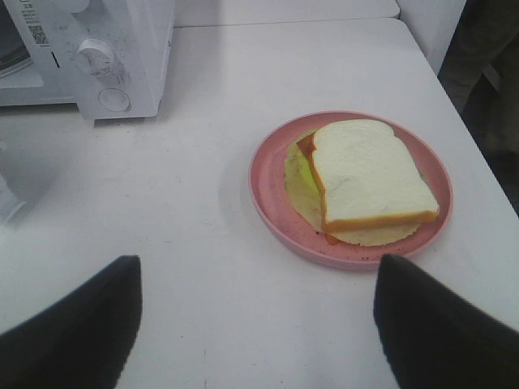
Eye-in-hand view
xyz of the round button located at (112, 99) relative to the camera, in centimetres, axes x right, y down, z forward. (-17.8, -9.6, 49.1)
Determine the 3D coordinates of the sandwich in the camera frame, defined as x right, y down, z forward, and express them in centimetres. (9.5, 0.5, 40.0)
